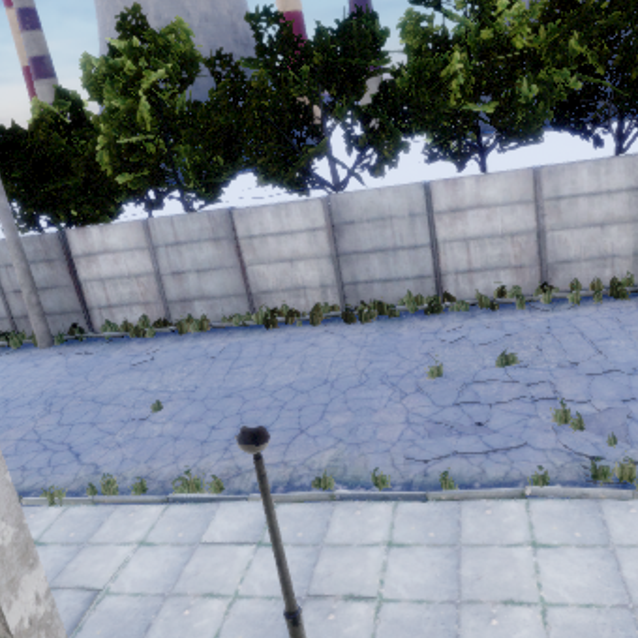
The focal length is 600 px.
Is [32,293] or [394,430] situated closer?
[394,430]

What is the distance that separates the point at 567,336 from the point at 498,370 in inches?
91.7

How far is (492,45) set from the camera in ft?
58.3

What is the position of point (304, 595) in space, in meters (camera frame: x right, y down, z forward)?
(-0.17, 3.65, 8.21)

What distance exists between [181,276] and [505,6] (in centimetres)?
1317

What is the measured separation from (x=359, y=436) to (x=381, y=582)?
3.81m

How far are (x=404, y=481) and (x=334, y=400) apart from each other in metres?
3.51

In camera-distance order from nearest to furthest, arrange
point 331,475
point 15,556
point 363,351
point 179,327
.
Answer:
point 15,556 → point 331,475 → point 363,351 → point 179,327

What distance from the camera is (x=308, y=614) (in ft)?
25.9

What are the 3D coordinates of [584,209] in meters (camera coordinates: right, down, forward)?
(7.39, -3.07, 16.22)

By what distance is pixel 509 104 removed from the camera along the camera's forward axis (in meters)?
18.1

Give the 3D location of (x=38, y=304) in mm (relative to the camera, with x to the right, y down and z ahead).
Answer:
(-9300, -519, 20416)

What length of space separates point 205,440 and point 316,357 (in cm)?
418

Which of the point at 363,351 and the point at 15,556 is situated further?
the point at 363,351

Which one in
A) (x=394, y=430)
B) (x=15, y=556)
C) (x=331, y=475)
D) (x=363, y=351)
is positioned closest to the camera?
(x=15, y=556)

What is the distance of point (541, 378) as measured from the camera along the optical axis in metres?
12.6

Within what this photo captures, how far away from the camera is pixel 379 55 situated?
61.2ft

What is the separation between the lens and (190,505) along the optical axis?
34.9 feet

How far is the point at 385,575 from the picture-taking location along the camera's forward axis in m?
8.28

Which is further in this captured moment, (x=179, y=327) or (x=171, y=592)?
(x=179, y=327)

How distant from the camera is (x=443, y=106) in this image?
1744 cm

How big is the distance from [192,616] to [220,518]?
193cm

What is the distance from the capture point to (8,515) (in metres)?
6.42
